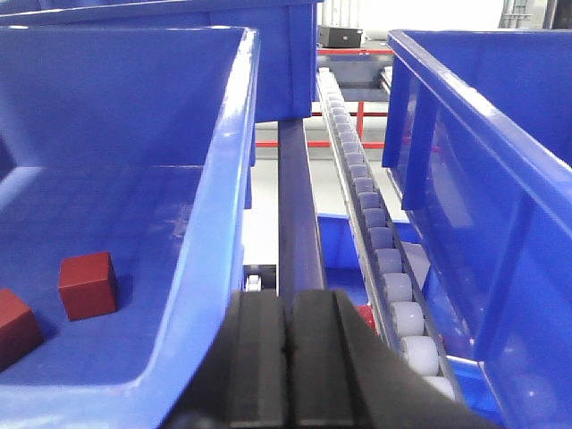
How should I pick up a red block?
Reach down into the bin from above and grip the block by two opposite sides, keeping clear of the bin's walls.

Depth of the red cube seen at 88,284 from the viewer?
32.9 centimetres

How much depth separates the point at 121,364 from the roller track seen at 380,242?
15.3 centimetres

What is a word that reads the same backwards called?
A palindrome

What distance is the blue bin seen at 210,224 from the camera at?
16.3 centimetres

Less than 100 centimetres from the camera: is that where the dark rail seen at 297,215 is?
yes

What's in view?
Blue bins, red blocks, a row of rollers, a dark rail, gripper

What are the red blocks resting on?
They're resting on the floor of a blue bin.

